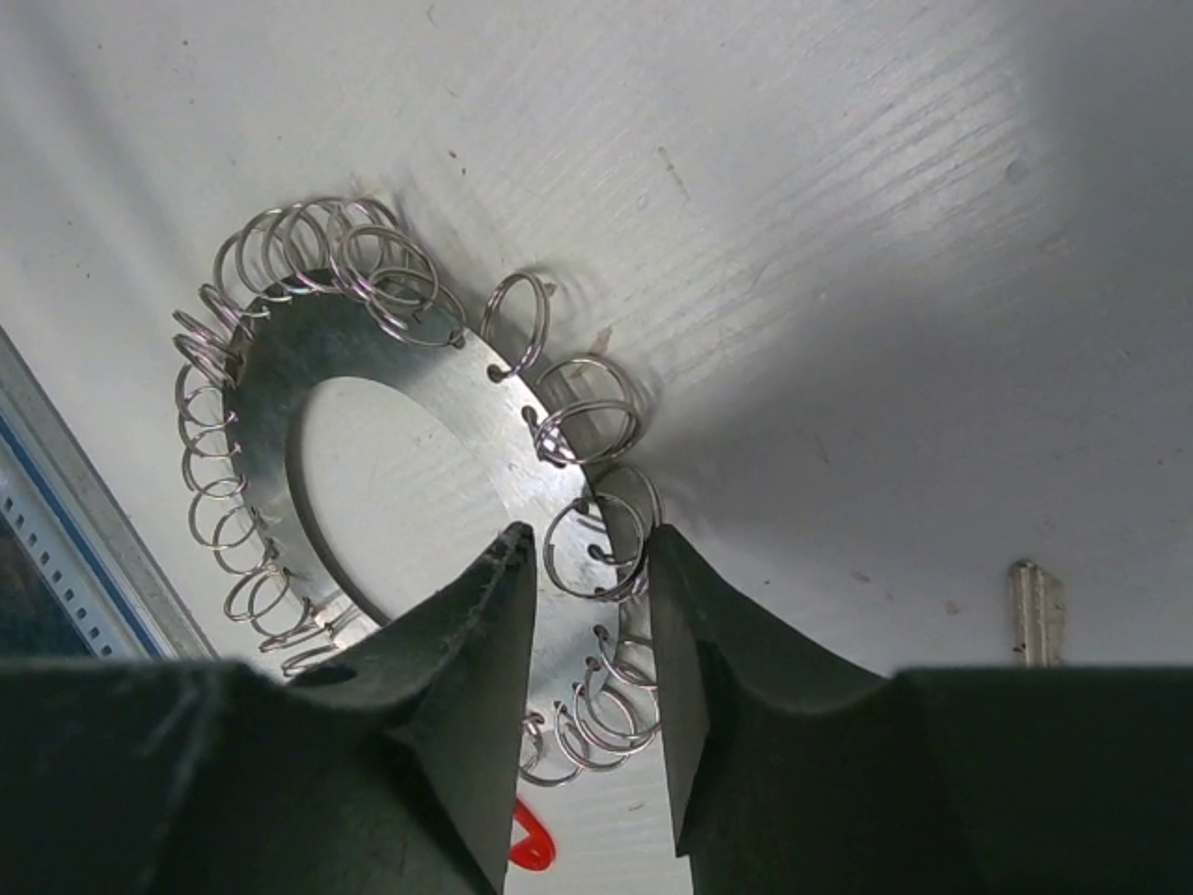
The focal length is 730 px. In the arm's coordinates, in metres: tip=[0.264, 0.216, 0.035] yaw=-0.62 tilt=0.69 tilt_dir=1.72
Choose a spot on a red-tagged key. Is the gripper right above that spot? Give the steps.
Red-tagged key: at (532, 853)
Going straight down, the gripper lands at: (622, 512)
Gap right in the image ≈ -0.032 m
Gap up in the image ≈ -0.134 m
Image right, in the arm's axes = (cos(yaw), sin(yaw)) = (cos(-0.62), sin(-0.62)) = (0.814, -0.581)
Image up, in the arm's axes = (-sin(yaw), cos(yaw)) = (0.581, 0.814)
Move = gap right * image right + gap up * image up = -0.032 * (0.814, -0.581) + (-0.134) * (0.581, 0.814) = (-0.104, -0.090) m
New position = tip + move = (0.264, 0.216) + (-0.104, -0.090) = (0.160, 0.126) m
Distance to move = sqrt((-0.104)^2 + (-0.090)^2) = 0.138 m
Lined up (within 0.02 m)? 0.138 >= 0.02, so no
